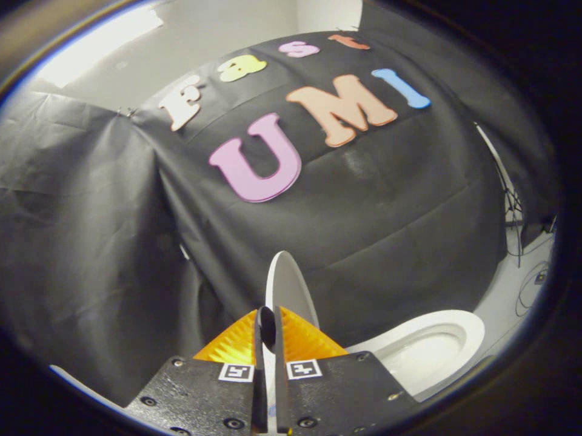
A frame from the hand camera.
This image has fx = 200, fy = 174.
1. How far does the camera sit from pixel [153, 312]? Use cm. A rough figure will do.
37 centimeters from the camera.
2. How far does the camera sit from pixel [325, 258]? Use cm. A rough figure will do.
60 centimeters from the camera.
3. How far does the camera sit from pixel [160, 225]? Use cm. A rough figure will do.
57 centimeters from the camera.
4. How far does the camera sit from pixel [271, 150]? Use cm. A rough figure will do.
63 centimeters from the camera.
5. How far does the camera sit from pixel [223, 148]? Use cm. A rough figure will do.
66 centimeters from the camera.
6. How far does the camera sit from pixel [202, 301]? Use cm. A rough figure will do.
52 centimeters from the camera.
